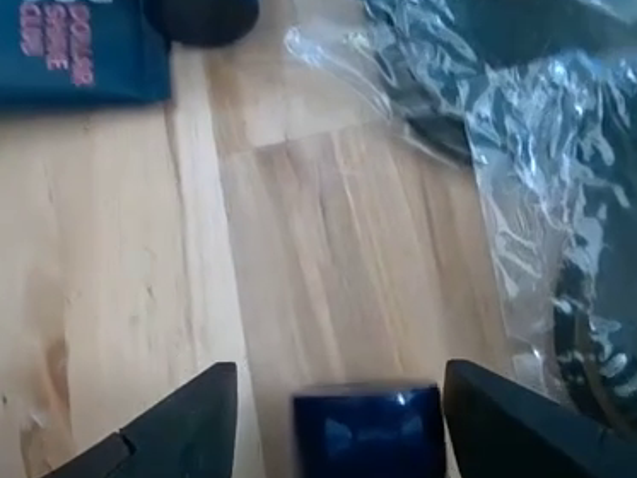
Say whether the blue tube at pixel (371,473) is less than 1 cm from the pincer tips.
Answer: no
